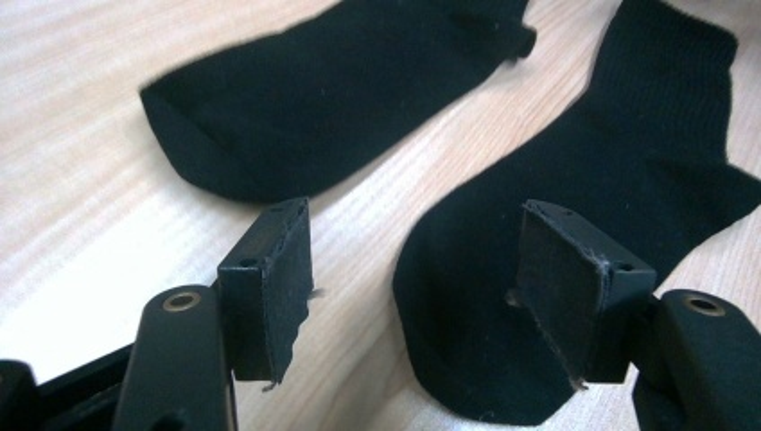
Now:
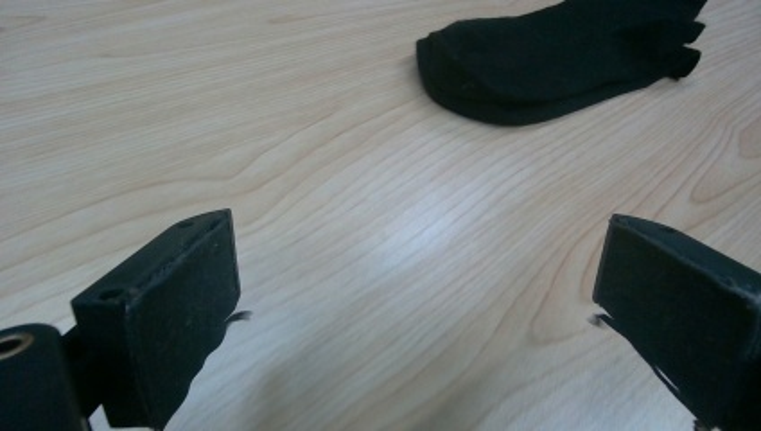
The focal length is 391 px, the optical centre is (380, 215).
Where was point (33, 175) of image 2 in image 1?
out of view
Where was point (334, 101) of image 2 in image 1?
out of view
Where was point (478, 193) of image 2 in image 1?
hidden
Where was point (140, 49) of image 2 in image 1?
out of view
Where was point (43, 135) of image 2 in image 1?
out of view
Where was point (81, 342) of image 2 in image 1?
on the gripper
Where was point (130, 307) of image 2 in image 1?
on the gripper
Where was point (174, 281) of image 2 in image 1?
on the gripper
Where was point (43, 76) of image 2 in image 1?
out of view
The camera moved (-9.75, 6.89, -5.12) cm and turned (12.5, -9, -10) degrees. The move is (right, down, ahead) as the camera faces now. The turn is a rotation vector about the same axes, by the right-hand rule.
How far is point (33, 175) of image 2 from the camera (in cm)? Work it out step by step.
Same point in image 1: out of view, so can't triangulate
Estimated depth ≈ 14.9 cm
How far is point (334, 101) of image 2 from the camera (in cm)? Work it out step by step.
Same point in image 1: out of view, so can't triangulate
Estimated depth ≈ 19.6 cm
